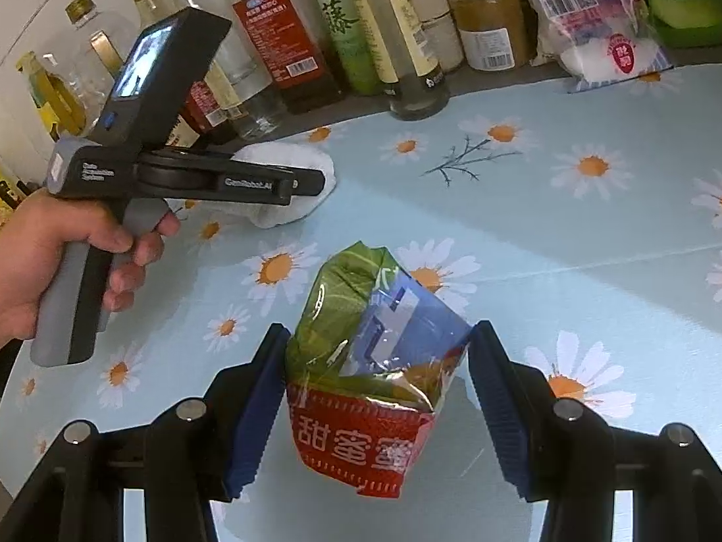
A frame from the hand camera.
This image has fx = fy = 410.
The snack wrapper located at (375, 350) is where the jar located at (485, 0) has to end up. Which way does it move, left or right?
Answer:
Left
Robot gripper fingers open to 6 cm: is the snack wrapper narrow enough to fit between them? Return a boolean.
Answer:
True
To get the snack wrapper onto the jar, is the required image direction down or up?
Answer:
Up
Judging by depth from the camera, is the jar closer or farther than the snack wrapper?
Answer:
Farther
